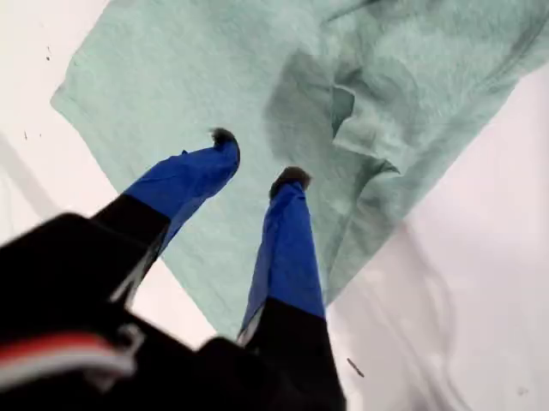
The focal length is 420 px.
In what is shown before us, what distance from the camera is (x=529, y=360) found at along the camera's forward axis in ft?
0.810

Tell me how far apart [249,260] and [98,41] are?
19.3 centimetres

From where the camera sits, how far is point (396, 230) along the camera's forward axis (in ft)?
0.844

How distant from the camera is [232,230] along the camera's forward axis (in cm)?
30.7

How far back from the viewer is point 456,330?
10.24 inches

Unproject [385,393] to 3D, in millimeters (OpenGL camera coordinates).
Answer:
(79, -130, -294)

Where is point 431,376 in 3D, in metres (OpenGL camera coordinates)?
(0.104, -0.111, -0.276)

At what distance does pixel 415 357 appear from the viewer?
27.7 centimetres

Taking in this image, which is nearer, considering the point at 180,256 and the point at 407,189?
the point at 407,189

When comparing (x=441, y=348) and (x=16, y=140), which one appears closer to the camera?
(x=441, y=348)

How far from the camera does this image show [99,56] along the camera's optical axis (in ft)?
1.020

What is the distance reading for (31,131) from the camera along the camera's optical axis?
365 millimetres

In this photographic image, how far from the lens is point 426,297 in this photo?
262 millimetres

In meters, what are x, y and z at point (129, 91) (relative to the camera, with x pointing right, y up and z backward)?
(-0.103, 0.084, -0.307)

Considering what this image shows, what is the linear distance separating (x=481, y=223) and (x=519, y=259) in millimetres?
27

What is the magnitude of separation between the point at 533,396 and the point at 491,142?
15.6 centimetres

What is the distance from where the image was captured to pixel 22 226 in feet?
1.337

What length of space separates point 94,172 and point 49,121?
5.8cm

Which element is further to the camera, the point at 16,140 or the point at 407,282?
the point at 16,140

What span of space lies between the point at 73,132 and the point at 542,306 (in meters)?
0.350

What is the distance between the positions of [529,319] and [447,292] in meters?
0.045
